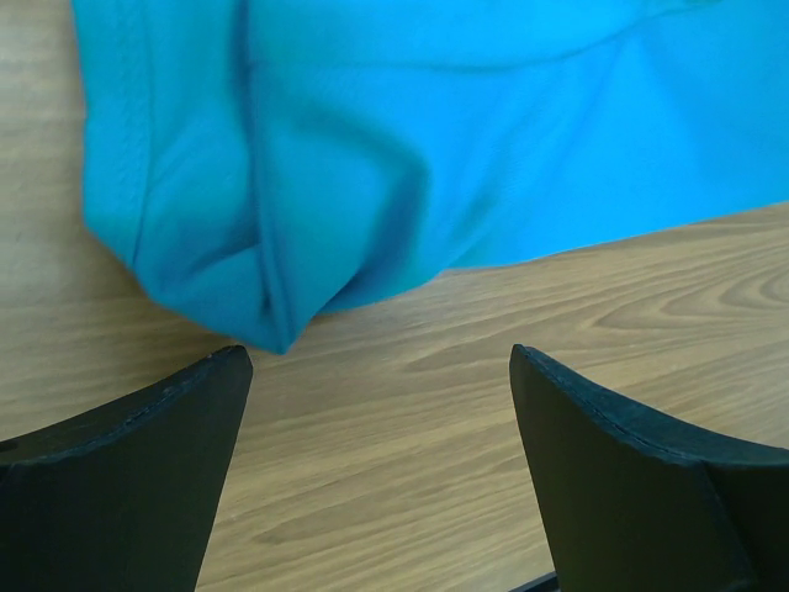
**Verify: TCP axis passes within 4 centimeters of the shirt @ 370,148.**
no

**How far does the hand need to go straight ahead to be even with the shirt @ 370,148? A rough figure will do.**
Around 3 centimeters forward.

